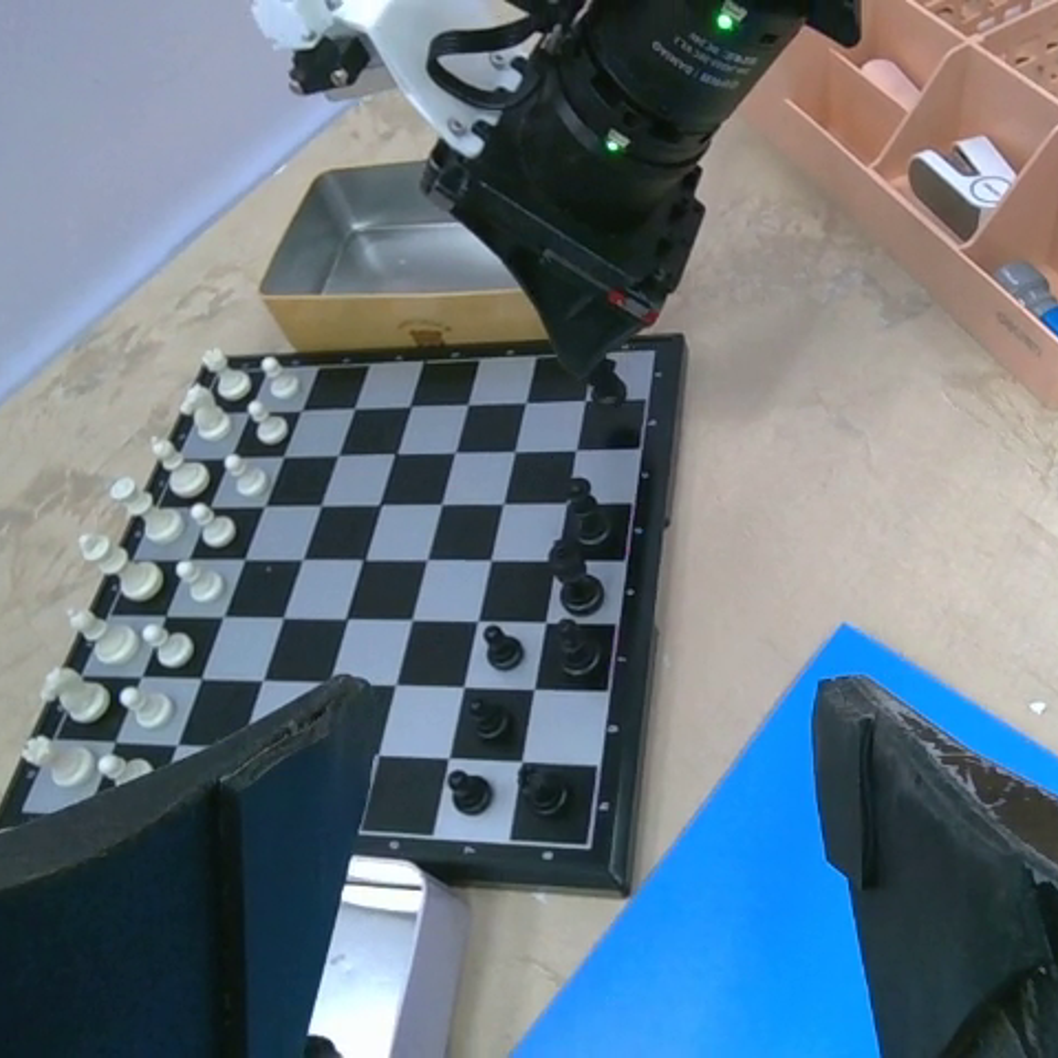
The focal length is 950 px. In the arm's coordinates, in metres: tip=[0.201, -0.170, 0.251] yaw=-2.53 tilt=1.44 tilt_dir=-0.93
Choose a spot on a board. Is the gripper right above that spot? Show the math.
Board: at (384, 556)
Spot straight below the gripper: (747, 971)
Offset right in the picture ~ -0.162 m
Offset up in the picture ~ 0.184 m
Picture right, in the arm's axes = (cos(yaw), sin(yaw)) = (cos(-2.53), sin(-2.53)) = (-0.819, -0.574)
Picture up, in the arm's axes = (-sin(yaw), cos(yaw)) = (0.574, -0.819)
Move = offset right * picture right + offset up * picture up = -0.162 * (-0.819, -0.574) + 0.184 * (0.574, -0.819) = (0.238, -0.058) m
New position = tip + move = (0.201, -0.170) + (0.238, -0.058) = (0.439, -0.228) m
Length of the move = sqrt(0.238**2 + (-0.058)**2) = 0.245 m
Lined up (within 0.02 m)? 0.245 >= 0.02, so no
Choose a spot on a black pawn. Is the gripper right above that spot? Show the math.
Black pawn: at (501, 649)
Spot straight below the gripper: (747, 971)
Offset right in the picture ~ -0.096 m
Offset up in the picture ~ 0.126 m
Picture right, in the arm's axes = (cos(yaw), sin(yaw)) = (cos(-2.53), sin(-2.53)) = (-0.819, -0.574)
Picture up, in the arm's axes = (-sin(yaw), cos(yaw)) = (0.574, -0.819)
Move = offset right * picture right + offset up * picture up = -0.096 * (-0.819, -0.574) + 0.126 * (0.574, -0.819) = (0.151, -0.048) m
New position = tip + move = (0.201, -0.170) + (0.151, -0.048) = (0.352, -0.218) m
Length of the move = sqrt(0.151**2 + (-0.048)**2) = 0.158 m
Lined up (within 0.02 m)? 0.158 >= 0.02, so no
